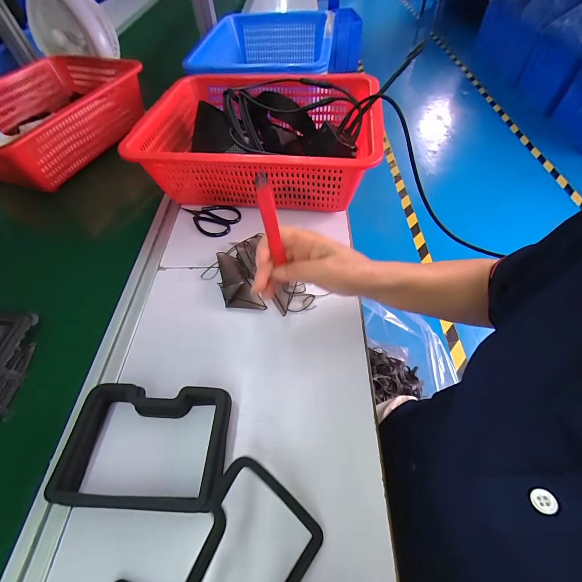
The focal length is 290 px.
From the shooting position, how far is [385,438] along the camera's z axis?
1.358 feet

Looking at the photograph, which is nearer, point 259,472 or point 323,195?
point 259,472

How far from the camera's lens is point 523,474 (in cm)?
17.4

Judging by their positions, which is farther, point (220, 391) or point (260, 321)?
point (260, 321)

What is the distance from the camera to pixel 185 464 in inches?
11.67

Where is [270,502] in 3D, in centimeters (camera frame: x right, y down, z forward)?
(-2.0, 20.7, 28.9)

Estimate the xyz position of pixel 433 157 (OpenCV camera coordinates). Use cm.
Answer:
(88.1, -82.3, 180.6)

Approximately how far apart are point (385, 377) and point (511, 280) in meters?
0.65

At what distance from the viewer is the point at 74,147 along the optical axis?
59.0cm

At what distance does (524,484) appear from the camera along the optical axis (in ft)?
0.56

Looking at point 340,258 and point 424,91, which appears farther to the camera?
point 424,91

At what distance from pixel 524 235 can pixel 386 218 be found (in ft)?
2.64

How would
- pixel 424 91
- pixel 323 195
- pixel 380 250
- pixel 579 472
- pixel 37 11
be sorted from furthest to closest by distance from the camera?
1. pixel 424 91
2. pixel 380 250
3. pixel 37 11
4. pixel 323 195
5. pixel 579 472

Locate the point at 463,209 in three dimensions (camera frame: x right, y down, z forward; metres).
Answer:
(1.042, -0.492, 1.768)

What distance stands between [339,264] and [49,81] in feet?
3.35

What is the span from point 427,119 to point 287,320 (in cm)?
208.3

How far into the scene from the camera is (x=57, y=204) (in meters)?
0.63

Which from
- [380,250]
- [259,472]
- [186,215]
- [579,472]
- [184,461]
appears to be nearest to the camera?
[579,472]

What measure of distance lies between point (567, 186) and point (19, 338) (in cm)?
230.9

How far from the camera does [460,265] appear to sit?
0.36 m

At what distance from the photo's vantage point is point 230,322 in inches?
15.81

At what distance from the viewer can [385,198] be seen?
1540 mm

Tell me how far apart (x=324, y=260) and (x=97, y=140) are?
65.2 cm
